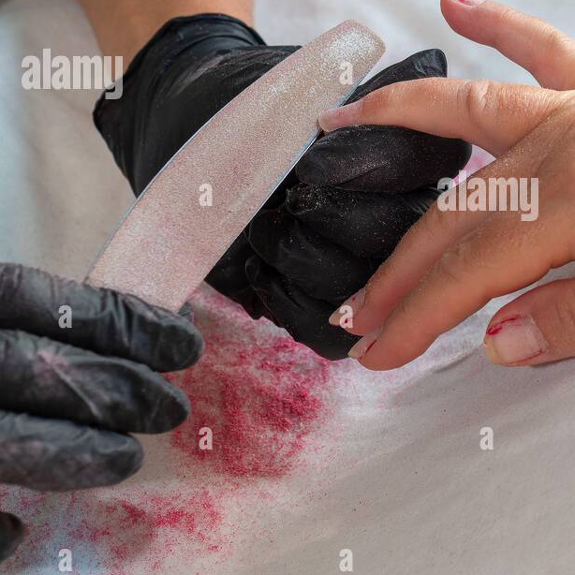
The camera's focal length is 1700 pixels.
The direct distance between the nail file at [230, 170] and the spot at pixel [319, 375] works out to 7.9 centimeters.
The 3D distance between the spot at pixel [513, 408] and the spot at pixel [134, 523] comes to 10.6 centimeters.
Of the pair the spot at pixel [513, 408] and the spot at pixel [565, 5], the one farther out is the spot at pixel [565, 5].
The nail file at [230, 170] lies at roughly 43.5 centimeters from the camera.
The spot at pixel [319, 375] lies at roughly 48.8 centimeters from the camera.
